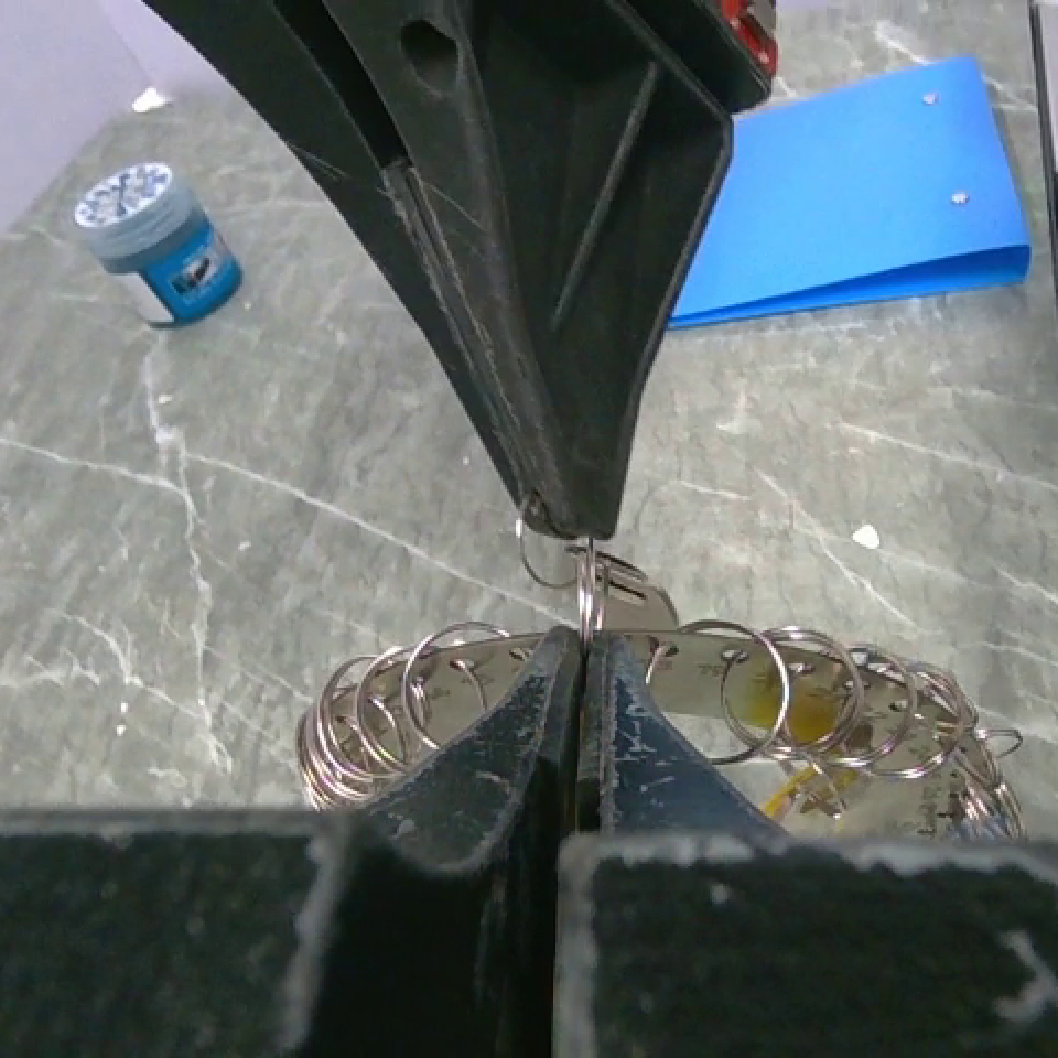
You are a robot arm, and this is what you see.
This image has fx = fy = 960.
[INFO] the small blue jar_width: 0.062 meters
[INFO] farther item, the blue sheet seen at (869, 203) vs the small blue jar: The small blue jar
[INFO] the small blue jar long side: 0.090 meters
